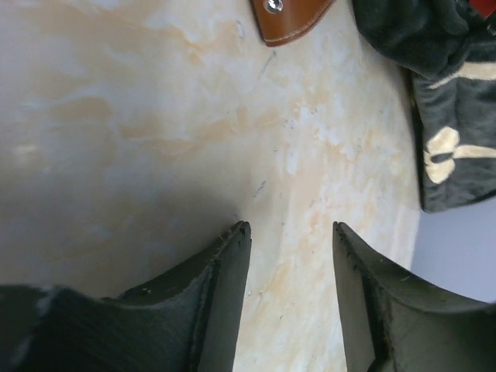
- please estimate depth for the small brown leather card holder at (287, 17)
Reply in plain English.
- The camera is 135 millimeters from the small brown leather card holder.
